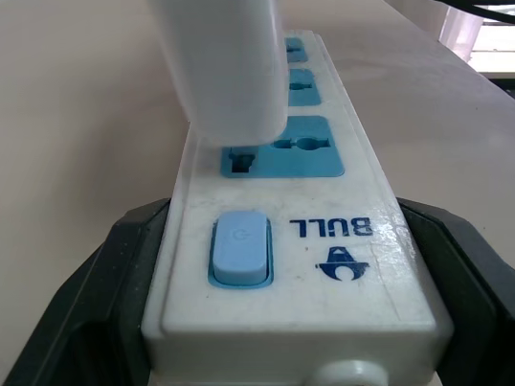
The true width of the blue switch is 1.1 centimeters.
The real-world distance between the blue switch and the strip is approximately 1.6 centimeters.
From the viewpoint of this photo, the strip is 7.5 centimeters away.
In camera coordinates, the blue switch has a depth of 7.6 centimeters.
